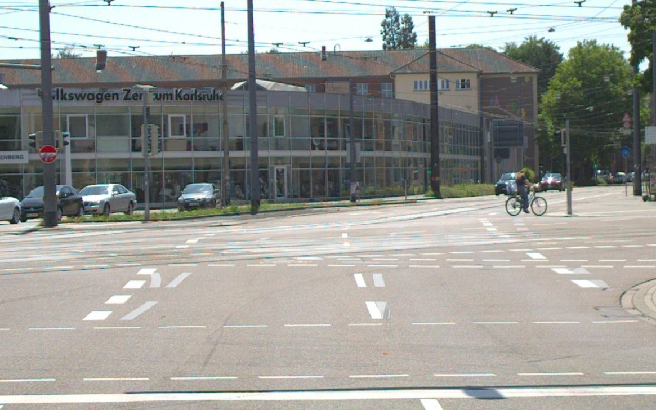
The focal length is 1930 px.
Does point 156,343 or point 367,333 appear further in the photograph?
point 367,333

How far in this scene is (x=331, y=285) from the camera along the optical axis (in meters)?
28.3

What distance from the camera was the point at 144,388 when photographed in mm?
14637

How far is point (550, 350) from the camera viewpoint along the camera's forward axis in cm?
1824

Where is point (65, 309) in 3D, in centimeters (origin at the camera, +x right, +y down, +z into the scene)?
(-330, 130, 2421)

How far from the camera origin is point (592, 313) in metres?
23.4

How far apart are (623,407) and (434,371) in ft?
9.07

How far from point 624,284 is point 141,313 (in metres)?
8.69

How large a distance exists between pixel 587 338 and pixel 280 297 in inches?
284

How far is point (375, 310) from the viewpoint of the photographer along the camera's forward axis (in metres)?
23.7

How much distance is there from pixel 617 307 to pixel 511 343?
19.1 ft

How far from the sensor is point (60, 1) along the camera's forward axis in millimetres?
64774

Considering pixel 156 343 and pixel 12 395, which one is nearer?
pixel 12 395

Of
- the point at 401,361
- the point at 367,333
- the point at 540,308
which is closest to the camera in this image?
the point at 401,361

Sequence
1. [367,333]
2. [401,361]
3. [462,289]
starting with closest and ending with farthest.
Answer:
[401,361] < [367,333] < [462,289]

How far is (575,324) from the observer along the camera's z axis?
70.7 feet

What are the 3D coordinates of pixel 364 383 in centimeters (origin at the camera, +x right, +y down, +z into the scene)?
(28, 138, 1504)

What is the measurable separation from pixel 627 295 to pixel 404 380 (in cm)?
1161

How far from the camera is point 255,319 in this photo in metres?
22.3

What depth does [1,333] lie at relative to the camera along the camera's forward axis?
2033 cm

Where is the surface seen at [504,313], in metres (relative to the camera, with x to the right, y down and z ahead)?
(2.14, 1.31, 23.42)

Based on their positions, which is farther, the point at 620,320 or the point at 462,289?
the point at 462,289

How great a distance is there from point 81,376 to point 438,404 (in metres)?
3.36
